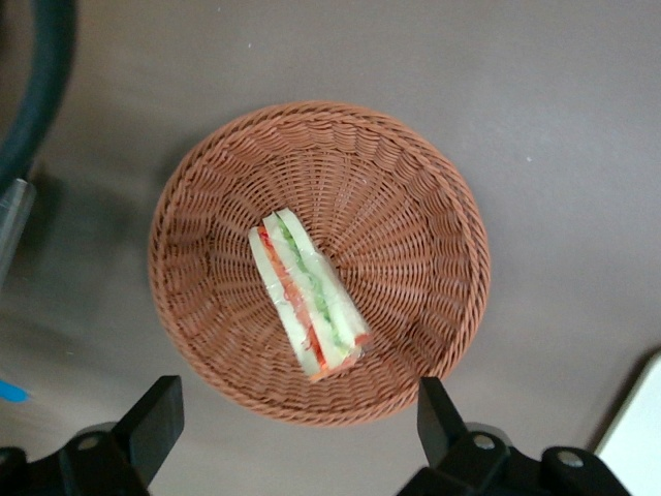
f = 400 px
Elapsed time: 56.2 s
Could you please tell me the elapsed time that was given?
56.2 s
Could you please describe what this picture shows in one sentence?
A wrapped sandwich lies in a round brown wicker basket on a grey surface, with two black gripper fingers at the bottom of the view.
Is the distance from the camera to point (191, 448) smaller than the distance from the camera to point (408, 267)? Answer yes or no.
no
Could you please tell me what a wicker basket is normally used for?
It is normally used for holding, storing or carrying items such as food.
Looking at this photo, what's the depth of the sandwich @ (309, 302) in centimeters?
30.1 cm
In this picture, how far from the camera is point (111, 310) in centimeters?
42.6 cm
